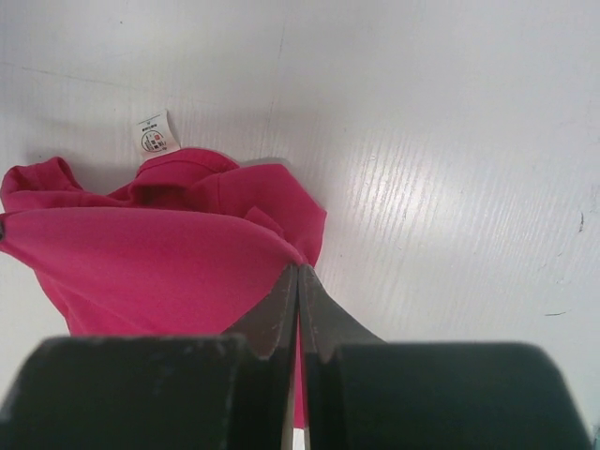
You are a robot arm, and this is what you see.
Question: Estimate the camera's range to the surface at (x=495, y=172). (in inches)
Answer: 9.1 in

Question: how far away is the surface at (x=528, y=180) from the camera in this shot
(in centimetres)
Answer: 23.2 cm

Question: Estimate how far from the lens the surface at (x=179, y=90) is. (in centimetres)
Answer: 23.2 cm

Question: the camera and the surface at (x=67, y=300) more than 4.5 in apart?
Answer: Yes

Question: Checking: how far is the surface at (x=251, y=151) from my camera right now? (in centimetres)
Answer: 23.9 cm

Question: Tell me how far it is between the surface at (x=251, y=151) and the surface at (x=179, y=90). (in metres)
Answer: 0.059 m

